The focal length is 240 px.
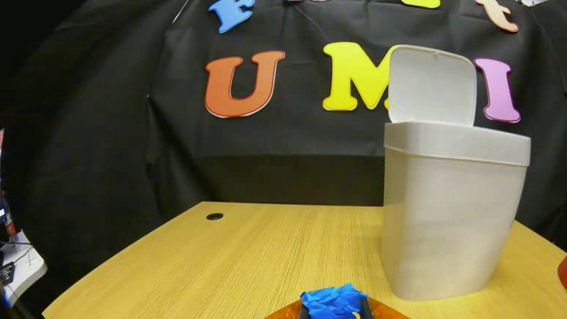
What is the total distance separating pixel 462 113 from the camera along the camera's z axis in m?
0.355

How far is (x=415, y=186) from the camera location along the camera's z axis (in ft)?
0.743

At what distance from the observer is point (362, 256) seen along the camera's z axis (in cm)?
38.2

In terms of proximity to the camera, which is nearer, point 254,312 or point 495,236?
point 495,236

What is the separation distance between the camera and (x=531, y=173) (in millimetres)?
489

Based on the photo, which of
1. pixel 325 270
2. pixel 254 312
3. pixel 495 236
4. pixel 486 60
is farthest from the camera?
pixel 486 60

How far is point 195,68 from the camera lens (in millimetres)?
785

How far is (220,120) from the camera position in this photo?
2.546 ft

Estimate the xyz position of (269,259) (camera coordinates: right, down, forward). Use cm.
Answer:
(-3.3, 20.5, 39.8)

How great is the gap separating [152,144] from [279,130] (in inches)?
19.23

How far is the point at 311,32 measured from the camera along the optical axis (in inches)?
28.32

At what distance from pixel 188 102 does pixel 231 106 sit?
172 millimetres

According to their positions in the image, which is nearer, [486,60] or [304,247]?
[304,247]

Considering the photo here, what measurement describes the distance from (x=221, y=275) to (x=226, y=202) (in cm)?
43.9

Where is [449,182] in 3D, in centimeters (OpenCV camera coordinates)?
(17.6, 2.0, 20.6)

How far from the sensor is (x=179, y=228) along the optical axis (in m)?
0.569

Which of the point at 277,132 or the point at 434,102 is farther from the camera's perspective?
the point at 277,132

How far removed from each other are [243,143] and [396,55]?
0.541 meters

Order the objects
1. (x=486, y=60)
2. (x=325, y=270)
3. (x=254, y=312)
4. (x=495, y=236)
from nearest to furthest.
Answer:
(x=495, y=236), (x=254, y=312), (x=325, y=270), (x=486, y=60)

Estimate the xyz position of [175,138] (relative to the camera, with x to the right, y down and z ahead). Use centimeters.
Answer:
(-39.5, -10.2, 79.9)

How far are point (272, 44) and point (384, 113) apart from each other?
470 mm

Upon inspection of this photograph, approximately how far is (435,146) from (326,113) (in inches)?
20.78

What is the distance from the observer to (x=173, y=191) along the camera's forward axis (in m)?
0.820
